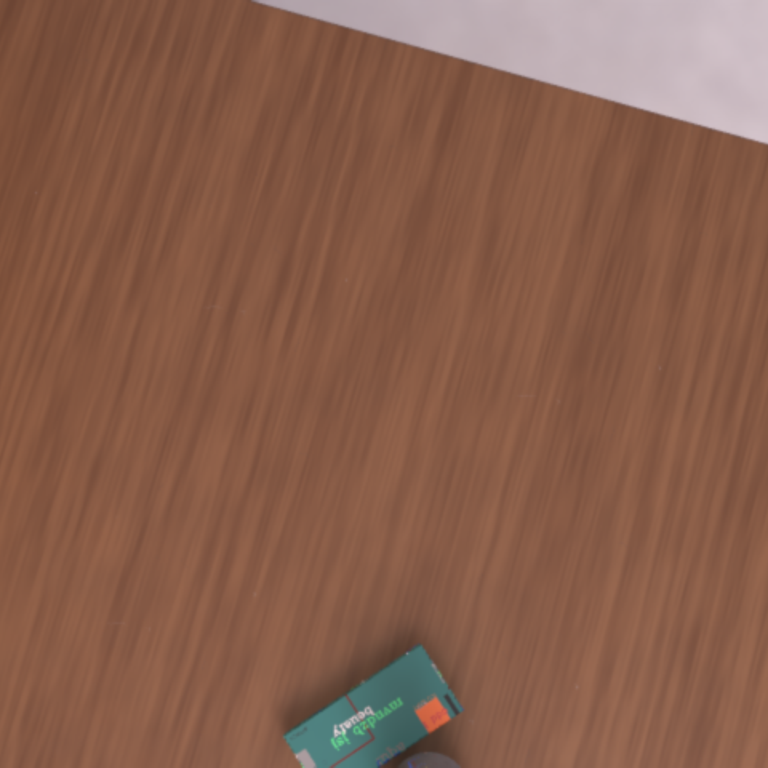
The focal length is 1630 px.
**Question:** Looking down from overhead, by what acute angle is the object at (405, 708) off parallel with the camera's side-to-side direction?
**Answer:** 33°

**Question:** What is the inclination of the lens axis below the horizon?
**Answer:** 82°

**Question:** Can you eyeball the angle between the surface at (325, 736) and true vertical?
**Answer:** 90°

